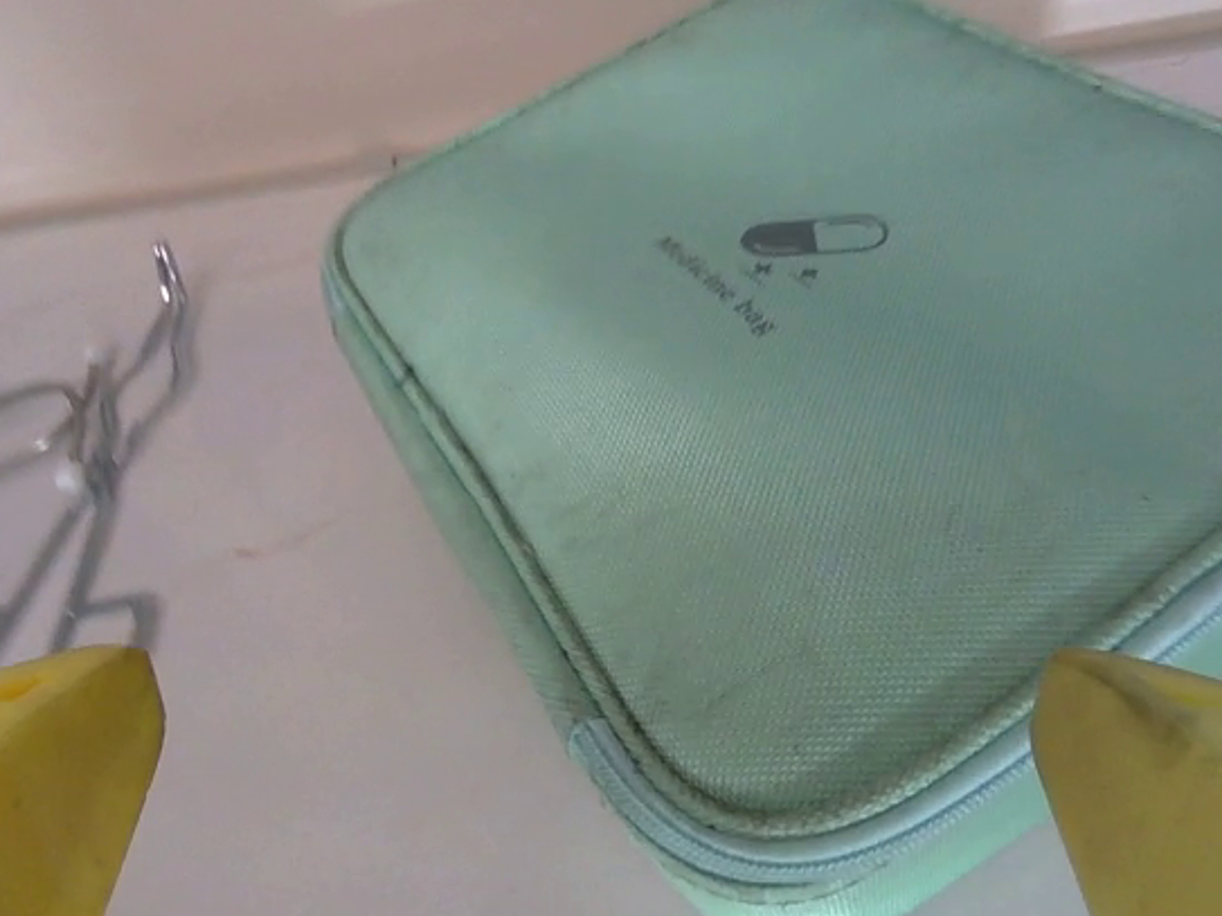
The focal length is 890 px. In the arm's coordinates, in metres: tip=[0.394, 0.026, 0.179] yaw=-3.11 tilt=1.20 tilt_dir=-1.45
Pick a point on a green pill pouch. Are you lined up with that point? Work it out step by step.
Green pill pouch: at (838, 424)
Where the gripper would land if lowered straight down: (705, 882)
Offset right in the picture ≈ 0.039 m
Offset up in the picture ≈ 0.089 m
Picture right, in the arm's axes = (cos(yaw), sin(yaw)) = (cos(-3.11), sin(-3.11)) = (-1.000, -0.032)
Picture up, in the arm's axes = (-sin(yaw), cos(yaw)) = (0.032, -1.000)
Move = offset right · picture right + offset up · picture up = 0.039 · (-1.000, -0.032) + 0.089 · (0.032, -1.000) = (-0.036, -0.090) m
Goal = tip + move = (0.394, 0.026) + (-0.036, -0.090) = (0.358, -0.064) m
Length of the move = √((-0.036)² + (-0.090)²) = 0.097 m
Lined up (within 0.02 m)? 0.097 ≥ 0.02, so no
